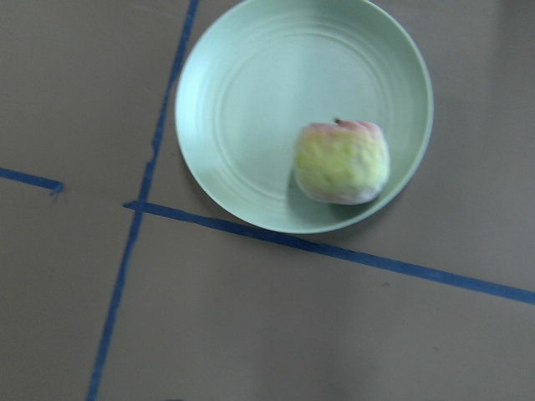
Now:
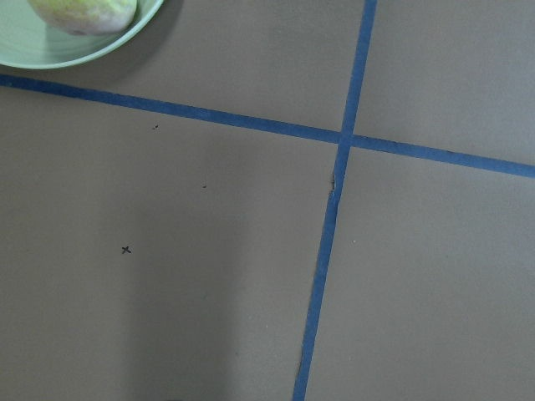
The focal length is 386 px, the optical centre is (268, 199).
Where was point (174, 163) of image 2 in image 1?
[403, 322]
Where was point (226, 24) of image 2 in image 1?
[459, 189]
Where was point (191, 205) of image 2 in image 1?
[420, 367]
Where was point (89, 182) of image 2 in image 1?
[318, 333]
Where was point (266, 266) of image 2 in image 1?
out of view
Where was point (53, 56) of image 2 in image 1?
[298, 216]
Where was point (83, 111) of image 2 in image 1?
[315, 264]
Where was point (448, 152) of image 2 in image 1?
out of view
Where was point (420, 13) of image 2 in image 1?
out of view
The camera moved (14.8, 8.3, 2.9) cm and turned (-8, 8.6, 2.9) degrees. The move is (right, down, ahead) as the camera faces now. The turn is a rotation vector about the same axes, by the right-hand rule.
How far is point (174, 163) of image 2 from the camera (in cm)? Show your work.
In image 1: (403, 322)
Lens distortion: small
Corrected for the turn = (403, 322) rotated by (8, -8.6, -2.9) degrees = (342, 256)
Parallax in x = 342 - 174 = 168 px
Pixels from centre = 342 - 268 = 74 px
Depth = (focal length * move right - pixels from centre * move ahead) / parallax = (386 * 14.8 - 74 * 2.9) / 168 = (5712.8 - 214.6) / 168 = 5498.2 / 168 = 32.7 cm
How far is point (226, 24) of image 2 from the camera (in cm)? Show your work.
In image 1: (459, 189)
Lens distortion: small
Corrected for the turn = (459, 189) rotated by (8, -8.6, -2.9) degrees = (391, 129)
Parallax in x = 391 - 226 = 165 px
Pixels from centre = 391 - 268 = 123 px
Depth = (focal length * move right - pixels from centre * move ahead) / parallax = (386 * 14.8 - 123 * 2.9) / 165 = (5712.8 - 356.7) / 165 = 5356.1 / 165 = 32.5 cm
